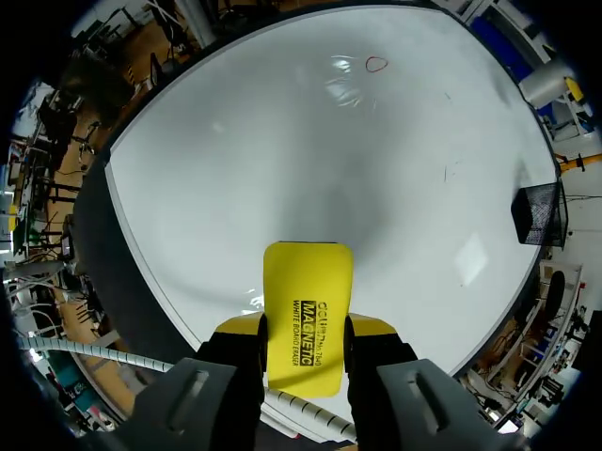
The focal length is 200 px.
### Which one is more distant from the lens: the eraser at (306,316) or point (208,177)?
point (208,177)

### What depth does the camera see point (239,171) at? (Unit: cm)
approx. 17.3 centimetres

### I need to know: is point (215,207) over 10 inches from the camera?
no

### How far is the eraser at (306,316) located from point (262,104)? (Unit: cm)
approx. 19.6 centimetres

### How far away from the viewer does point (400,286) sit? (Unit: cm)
approx. 17.5 centimetres

